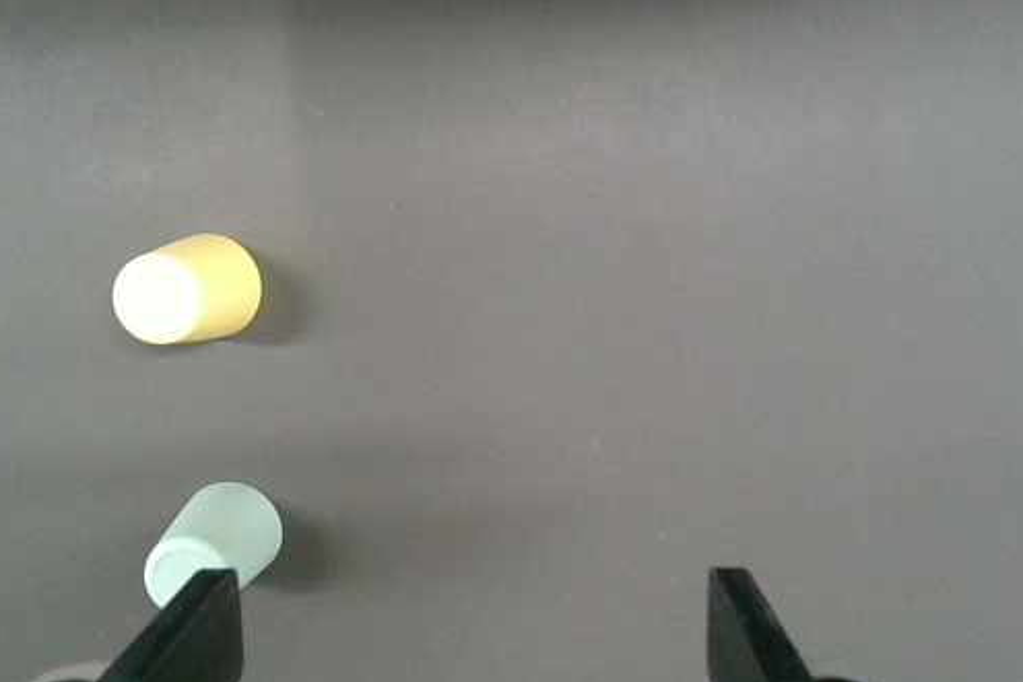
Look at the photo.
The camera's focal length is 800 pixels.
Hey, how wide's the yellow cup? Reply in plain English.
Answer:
Around 0.064m, I'd say.
